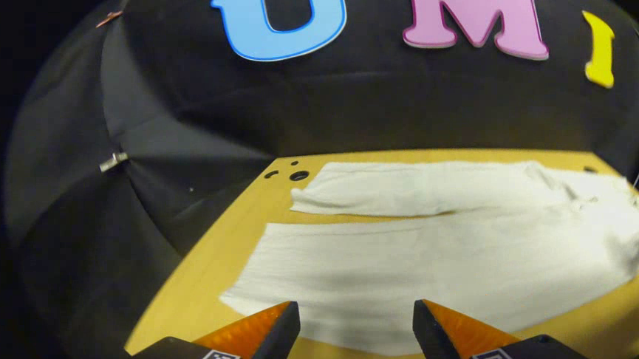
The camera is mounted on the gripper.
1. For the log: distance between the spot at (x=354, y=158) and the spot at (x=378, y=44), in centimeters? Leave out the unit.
34.8
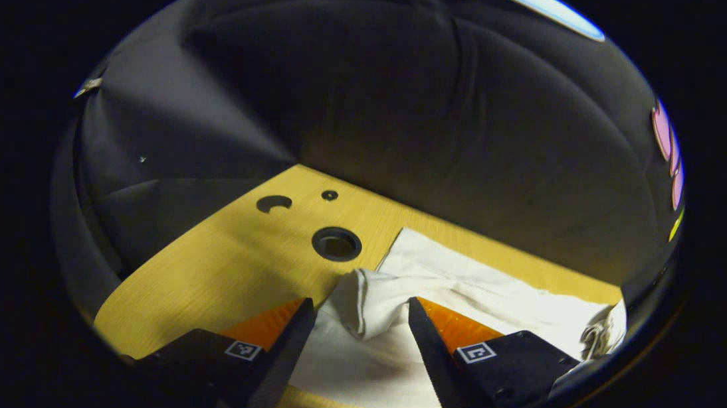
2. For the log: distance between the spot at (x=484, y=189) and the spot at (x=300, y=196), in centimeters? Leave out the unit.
23.6
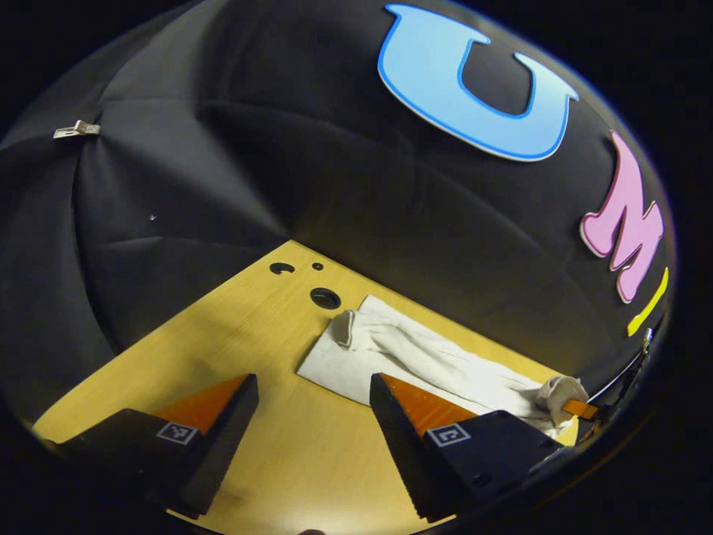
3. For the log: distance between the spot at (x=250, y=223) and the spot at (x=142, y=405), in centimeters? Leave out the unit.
40.5
